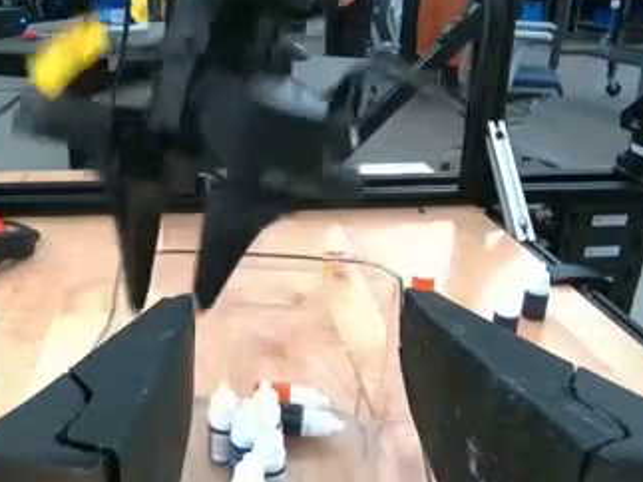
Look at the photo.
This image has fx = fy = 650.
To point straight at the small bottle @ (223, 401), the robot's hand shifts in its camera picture down.
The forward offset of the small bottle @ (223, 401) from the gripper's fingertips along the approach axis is 9.3 inches.
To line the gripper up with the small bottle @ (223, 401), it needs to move 0.6 inches to the left.
